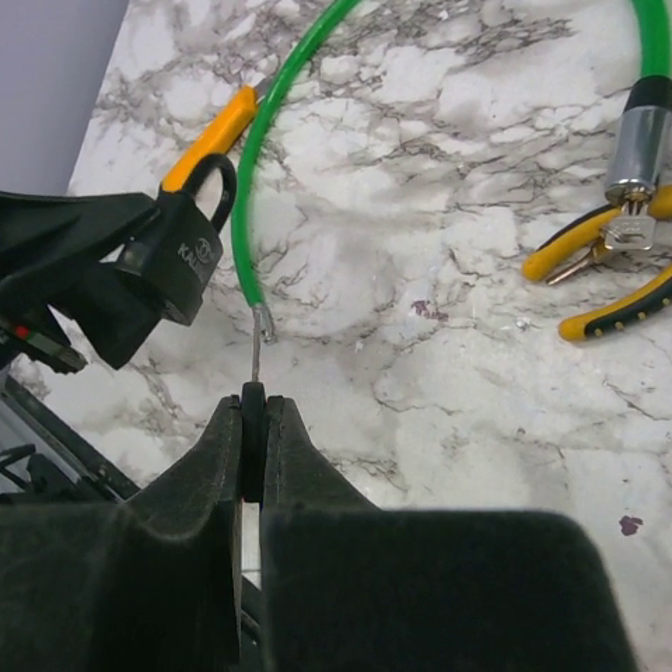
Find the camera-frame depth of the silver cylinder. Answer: approx. 23.5 cm
